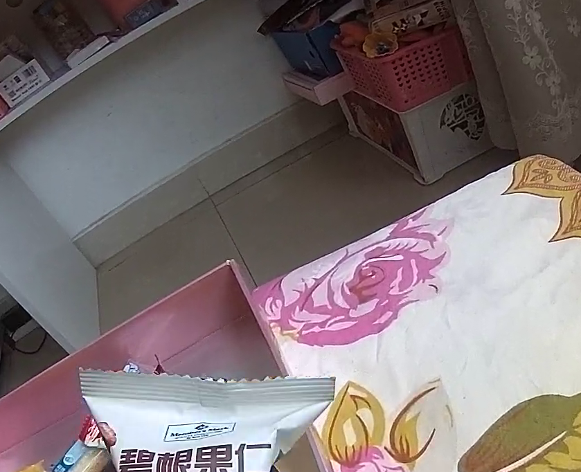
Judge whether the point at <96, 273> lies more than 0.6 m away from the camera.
yes
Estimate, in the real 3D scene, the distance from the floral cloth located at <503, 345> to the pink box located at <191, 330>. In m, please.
That's roughly 0.203 m.
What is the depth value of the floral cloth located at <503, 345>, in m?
Roughly 0.258 m.
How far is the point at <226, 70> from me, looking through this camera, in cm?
I'd say 112.1 cm.
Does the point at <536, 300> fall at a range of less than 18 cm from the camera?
no
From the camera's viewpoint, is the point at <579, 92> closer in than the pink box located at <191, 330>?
no
